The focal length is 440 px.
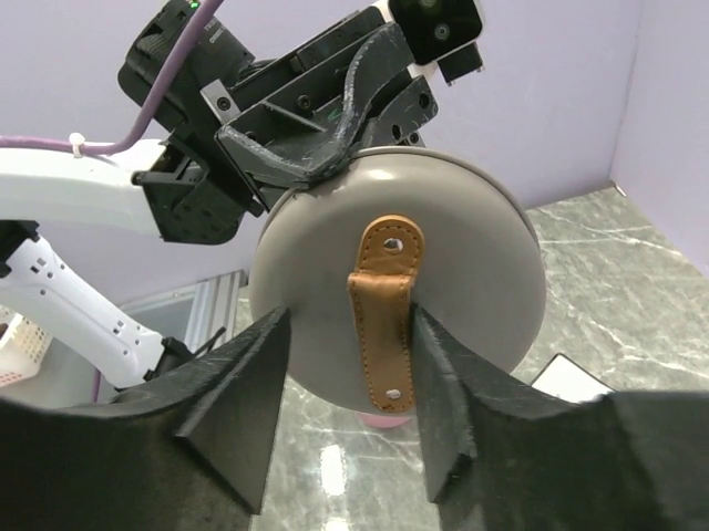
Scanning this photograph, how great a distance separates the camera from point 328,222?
0.435 feet

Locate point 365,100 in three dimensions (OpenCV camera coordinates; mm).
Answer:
(1, -66, 176)

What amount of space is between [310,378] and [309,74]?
0.13 m

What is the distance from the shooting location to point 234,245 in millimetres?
809

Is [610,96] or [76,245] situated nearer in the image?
[610,96]

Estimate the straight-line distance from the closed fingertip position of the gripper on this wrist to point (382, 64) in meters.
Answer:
0.12

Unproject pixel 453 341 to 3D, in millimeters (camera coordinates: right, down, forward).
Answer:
(23, 20, 110)

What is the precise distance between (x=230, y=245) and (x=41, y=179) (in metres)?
0.50

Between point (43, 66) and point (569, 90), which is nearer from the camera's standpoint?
point (43, 66)

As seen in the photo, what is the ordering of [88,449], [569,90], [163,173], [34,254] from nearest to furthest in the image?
[88,449] < [163,173] < [34,254] < [569,90]

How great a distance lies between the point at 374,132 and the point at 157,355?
1.543ft

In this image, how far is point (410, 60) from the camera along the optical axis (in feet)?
0.69

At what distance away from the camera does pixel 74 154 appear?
0.32 m

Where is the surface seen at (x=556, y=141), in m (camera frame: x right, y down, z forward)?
(0.330, -0.208, 0.736)

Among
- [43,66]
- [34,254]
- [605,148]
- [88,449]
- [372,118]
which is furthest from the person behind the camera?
[605,148]

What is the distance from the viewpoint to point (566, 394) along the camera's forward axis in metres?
0.51

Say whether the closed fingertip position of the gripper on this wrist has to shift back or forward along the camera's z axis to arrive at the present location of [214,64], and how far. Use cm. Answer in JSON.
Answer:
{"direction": "forward", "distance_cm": 9.7}

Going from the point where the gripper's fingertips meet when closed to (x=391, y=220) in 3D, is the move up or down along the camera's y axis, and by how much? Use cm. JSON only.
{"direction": "up", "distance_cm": 3.1}

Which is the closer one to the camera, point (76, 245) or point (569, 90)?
point (569, 90)

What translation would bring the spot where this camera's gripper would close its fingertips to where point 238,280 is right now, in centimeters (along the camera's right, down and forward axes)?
(-23.1, 1.4, 68.0)

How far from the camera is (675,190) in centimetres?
63.5

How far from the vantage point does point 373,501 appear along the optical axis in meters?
0.49

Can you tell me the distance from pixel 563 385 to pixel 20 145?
589 millimetres

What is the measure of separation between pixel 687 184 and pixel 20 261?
812 millimetres

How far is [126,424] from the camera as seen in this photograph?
0.05 m

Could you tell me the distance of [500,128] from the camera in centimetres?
70.8

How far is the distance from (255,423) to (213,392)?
0.03 m
